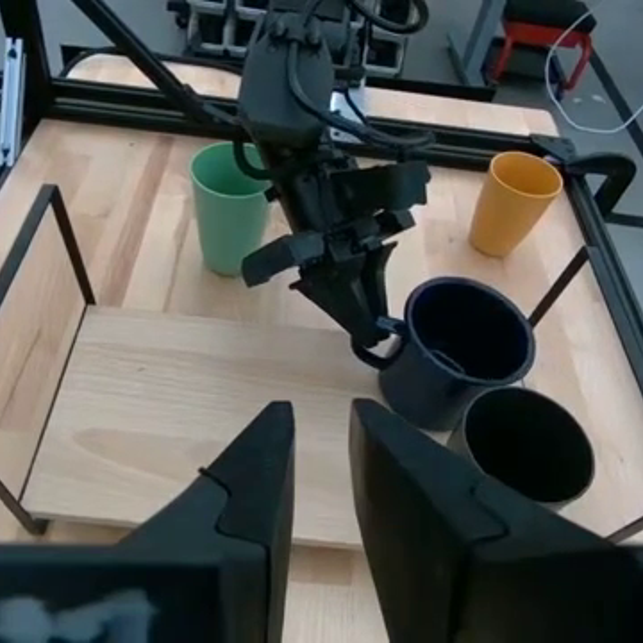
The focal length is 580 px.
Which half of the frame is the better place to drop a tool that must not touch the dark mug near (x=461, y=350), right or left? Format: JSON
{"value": "left"}
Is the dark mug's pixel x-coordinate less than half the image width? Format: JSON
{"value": "no"}
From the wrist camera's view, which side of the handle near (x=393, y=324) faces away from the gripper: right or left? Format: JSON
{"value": "right"}
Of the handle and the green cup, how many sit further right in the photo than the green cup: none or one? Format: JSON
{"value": "one"}
